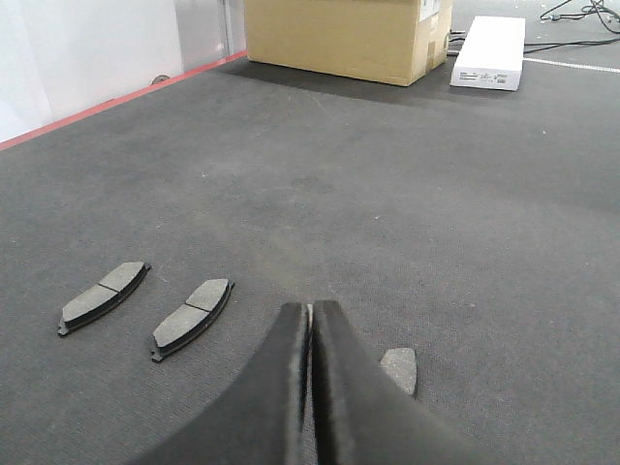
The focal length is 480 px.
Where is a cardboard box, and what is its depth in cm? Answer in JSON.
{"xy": [382, 41], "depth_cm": 104.9}
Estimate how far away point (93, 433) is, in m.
0.38
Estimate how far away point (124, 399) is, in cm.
40.1
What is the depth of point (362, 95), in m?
1.03
